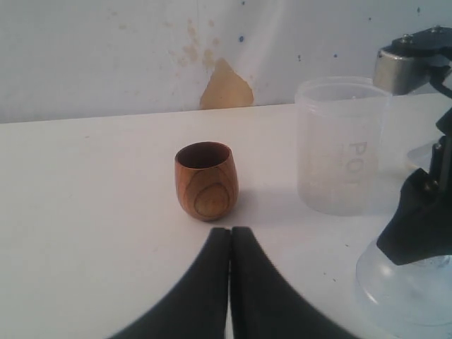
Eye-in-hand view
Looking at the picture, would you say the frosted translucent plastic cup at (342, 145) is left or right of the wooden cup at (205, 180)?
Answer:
right
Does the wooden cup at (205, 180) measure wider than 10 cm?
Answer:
no
